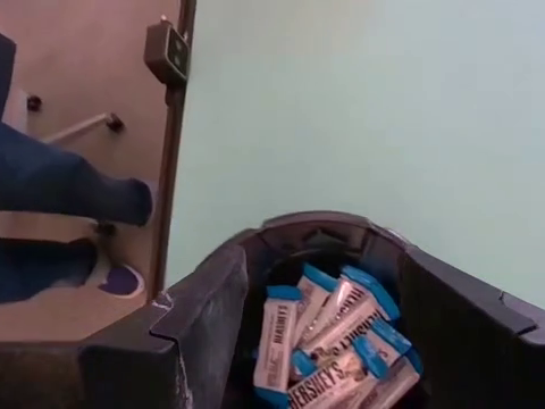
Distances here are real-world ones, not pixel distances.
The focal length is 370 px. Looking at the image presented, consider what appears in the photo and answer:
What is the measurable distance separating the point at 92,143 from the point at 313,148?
133.5cm

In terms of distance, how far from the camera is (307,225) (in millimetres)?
235

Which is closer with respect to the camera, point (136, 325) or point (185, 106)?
point (136, 325)

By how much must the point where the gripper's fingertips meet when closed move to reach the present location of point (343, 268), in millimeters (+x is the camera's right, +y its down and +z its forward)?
(46, 38, 213)

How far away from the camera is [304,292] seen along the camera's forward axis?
0.32 metres

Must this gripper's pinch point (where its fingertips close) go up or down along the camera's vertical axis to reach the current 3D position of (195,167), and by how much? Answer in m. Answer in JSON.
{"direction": "up", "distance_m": 0.058}

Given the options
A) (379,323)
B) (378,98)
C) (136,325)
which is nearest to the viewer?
(136,325)

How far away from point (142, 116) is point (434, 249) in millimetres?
1354

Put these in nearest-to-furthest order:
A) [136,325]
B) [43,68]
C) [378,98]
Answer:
[136,325] → [378,98] → [43,68]

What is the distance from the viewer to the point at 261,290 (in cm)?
33.1

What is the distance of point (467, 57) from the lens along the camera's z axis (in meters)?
0.36

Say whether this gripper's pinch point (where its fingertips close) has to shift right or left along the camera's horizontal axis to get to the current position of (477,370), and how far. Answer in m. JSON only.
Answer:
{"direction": "right", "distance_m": 0.022}

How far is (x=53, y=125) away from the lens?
153.0 cm

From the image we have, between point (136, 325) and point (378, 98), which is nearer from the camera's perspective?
point (136, 325)

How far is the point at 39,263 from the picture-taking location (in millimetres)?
1030

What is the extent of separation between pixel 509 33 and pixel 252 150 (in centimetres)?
29.0

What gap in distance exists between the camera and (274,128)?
0.39m

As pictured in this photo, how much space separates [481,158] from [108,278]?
1.24 m

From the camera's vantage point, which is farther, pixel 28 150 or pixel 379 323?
pixel 28 150

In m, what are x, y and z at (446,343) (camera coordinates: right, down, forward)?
(0.038, 0.030, 0.077)

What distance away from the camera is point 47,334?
1303 mm

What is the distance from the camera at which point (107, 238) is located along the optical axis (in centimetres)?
134.9

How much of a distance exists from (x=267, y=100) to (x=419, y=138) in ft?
0.53

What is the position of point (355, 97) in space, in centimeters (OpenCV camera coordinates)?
(8.7, -11.1, 37.8)

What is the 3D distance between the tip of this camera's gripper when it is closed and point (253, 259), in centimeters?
16.9

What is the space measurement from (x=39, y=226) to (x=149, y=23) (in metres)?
0.93

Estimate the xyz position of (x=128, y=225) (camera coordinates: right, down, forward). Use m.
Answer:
(-0.501, 0.074, 1.321)
